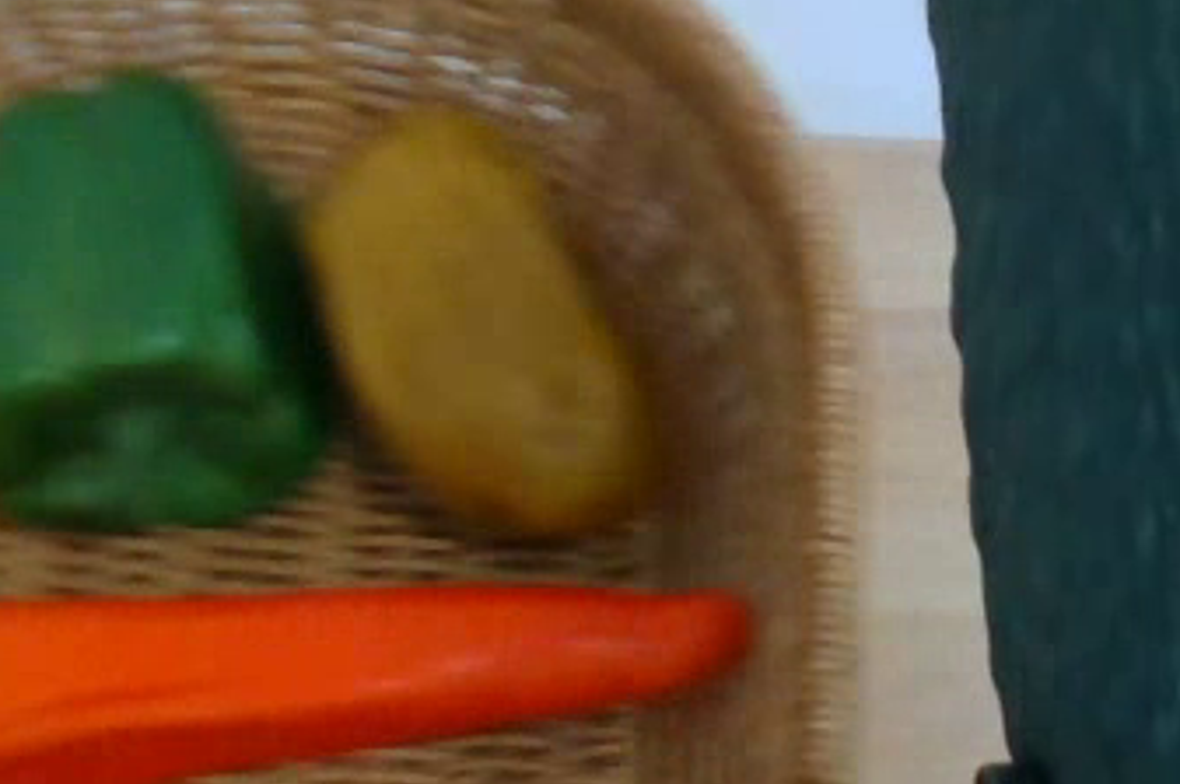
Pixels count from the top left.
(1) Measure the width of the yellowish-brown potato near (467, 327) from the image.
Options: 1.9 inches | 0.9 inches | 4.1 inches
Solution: 1.9 inches
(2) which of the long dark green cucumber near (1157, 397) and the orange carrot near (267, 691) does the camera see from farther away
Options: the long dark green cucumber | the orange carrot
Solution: the orange carrot
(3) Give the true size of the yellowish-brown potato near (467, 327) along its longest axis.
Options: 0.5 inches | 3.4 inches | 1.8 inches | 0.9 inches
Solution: 3.4 inches
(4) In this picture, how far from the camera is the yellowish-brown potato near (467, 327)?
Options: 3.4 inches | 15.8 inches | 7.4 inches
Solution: 15.8 inches
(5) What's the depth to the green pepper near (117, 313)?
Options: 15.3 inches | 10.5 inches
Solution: 15.3 inches
